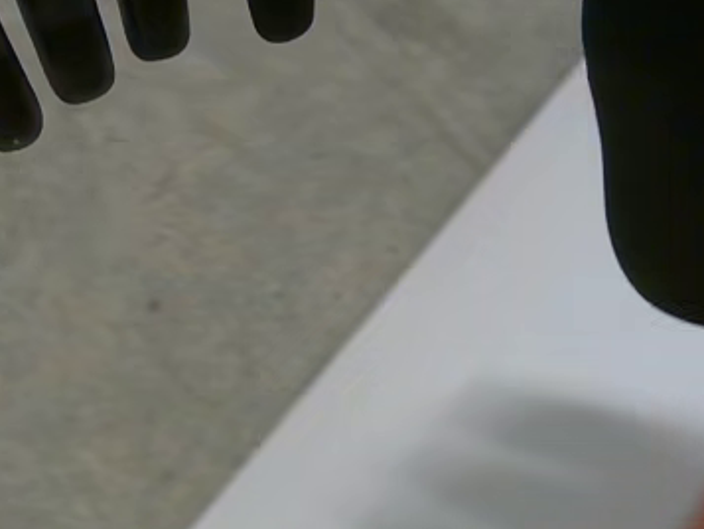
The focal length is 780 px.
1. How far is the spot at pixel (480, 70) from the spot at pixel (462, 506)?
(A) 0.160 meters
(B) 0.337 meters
(B) 0.337 meters
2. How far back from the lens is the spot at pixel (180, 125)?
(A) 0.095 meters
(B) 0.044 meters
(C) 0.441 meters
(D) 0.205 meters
(C) 0.441 meters
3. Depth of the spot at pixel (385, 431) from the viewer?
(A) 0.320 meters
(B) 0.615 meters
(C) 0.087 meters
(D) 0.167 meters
(A) 0.320 meters
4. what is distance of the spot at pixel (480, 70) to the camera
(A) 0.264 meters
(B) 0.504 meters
(B) 0.504 meters
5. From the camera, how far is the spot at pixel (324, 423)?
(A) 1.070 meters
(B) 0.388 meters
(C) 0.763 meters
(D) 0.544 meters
(B) 0.388 meters
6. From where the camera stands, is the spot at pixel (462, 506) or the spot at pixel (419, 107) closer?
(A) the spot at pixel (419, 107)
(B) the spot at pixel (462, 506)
(B) the spot at pixel (462, 506)
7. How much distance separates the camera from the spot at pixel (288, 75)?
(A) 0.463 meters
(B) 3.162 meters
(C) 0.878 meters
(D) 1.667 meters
(A) 0.463 meters
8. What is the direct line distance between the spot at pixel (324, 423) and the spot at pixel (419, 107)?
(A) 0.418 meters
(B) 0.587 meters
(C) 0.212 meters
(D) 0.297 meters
(C) 0.212 meters
